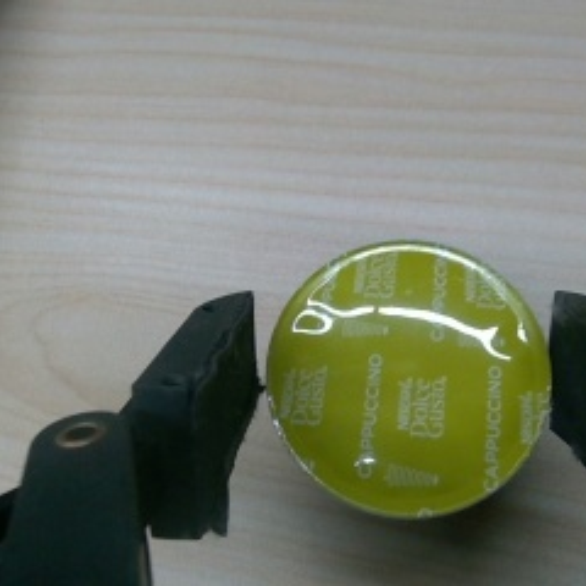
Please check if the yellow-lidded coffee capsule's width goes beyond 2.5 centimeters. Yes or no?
Yes
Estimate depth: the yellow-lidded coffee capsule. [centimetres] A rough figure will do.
8
